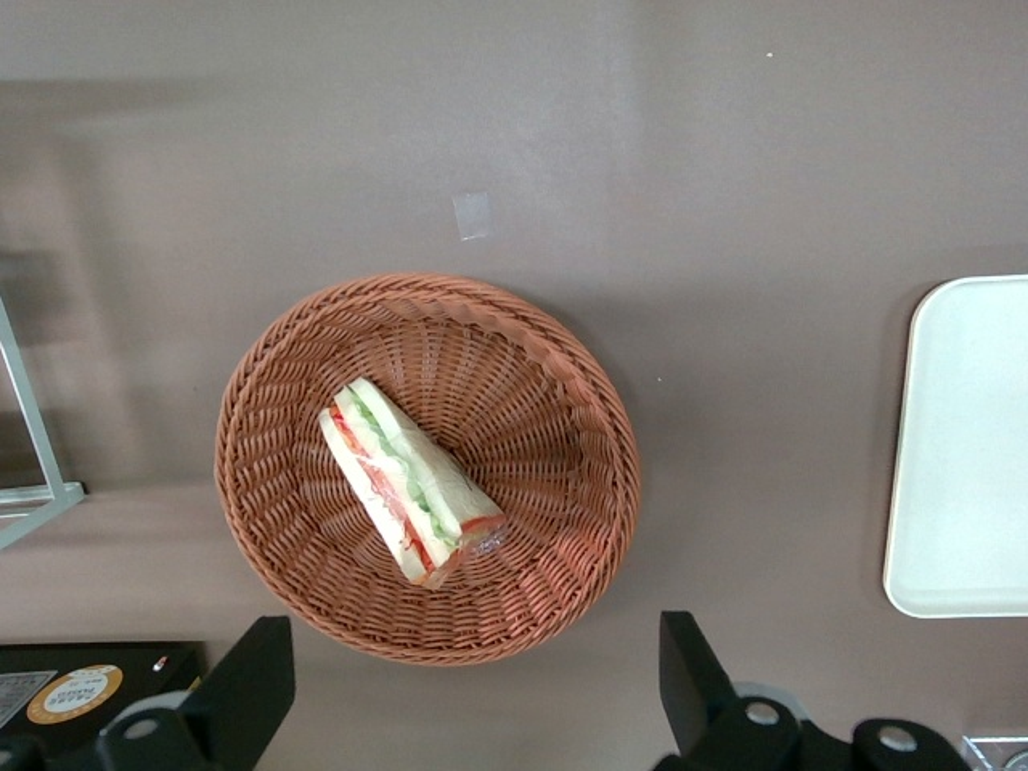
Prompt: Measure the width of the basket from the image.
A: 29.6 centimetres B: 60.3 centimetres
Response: A

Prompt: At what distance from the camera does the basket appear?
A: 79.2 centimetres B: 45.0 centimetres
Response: B

